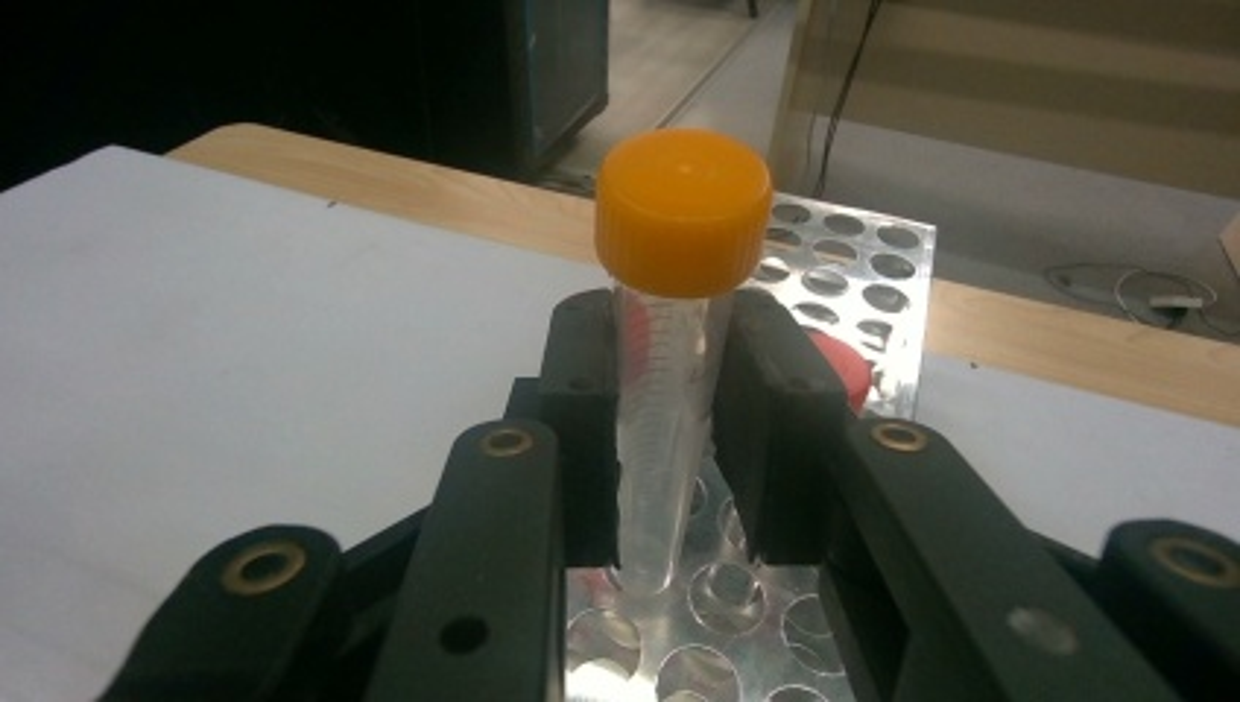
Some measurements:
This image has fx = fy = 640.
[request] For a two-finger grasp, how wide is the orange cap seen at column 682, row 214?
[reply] about 1.8 cm
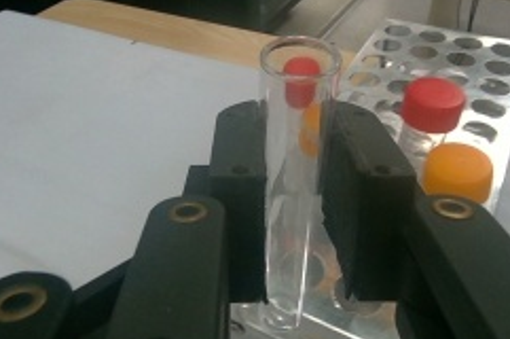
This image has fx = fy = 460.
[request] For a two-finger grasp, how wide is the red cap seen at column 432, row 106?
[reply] about 2.4 cm
